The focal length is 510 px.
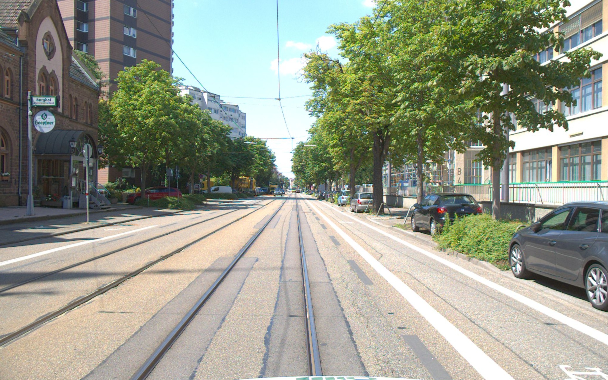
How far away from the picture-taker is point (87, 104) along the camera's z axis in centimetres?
3646

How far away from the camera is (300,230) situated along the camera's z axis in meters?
19.8

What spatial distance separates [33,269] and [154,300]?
149 inches

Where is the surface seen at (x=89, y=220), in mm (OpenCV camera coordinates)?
(-9414, 1357, 21920)

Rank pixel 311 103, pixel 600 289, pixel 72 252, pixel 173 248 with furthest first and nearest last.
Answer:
pixel 311 103 > pixel 173 248 > pixel 72 252 > pixel 600 289

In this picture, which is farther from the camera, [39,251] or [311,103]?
[311,103]

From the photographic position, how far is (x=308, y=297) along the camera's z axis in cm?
745

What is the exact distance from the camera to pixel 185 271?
364 inches

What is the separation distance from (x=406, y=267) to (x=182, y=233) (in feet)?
30.2

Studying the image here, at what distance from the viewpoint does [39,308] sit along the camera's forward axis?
6394mm

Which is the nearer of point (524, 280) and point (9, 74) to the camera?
point (524, 280)

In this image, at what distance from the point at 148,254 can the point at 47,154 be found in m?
19.6

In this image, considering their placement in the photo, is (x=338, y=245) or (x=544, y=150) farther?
(x=544, y=150)

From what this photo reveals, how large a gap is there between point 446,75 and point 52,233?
13765mm

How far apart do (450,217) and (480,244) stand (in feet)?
8.71

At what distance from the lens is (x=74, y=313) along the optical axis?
6.23 m

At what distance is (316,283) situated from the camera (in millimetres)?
8330

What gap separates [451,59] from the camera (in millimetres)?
13162

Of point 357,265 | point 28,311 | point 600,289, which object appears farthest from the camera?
point 357,265

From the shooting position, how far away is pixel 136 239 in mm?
15188

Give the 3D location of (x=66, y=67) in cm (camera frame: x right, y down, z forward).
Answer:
(-1518, -712, 3193)

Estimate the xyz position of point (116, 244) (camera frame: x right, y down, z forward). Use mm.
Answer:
(-5225, 1481, 13853)

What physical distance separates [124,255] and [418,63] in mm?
7964
